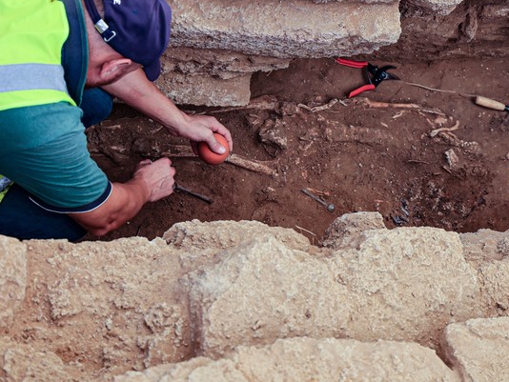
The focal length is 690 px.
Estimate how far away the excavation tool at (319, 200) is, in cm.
391.6
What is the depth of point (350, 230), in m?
2.691
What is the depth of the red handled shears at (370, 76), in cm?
418.0
